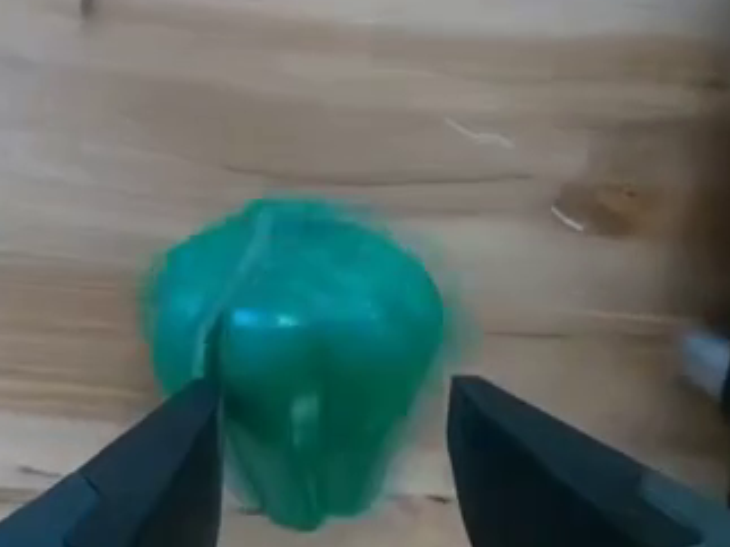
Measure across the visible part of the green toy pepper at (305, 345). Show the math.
Physical span ≈ 5.4 cm
Edge pixels: (212, 225), (393, 459)
Span in the image = √((393 - 212)² + (459 - 225)²) = 296 px
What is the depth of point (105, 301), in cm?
14.3
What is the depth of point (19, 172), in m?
0.137
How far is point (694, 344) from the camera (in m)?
0.154
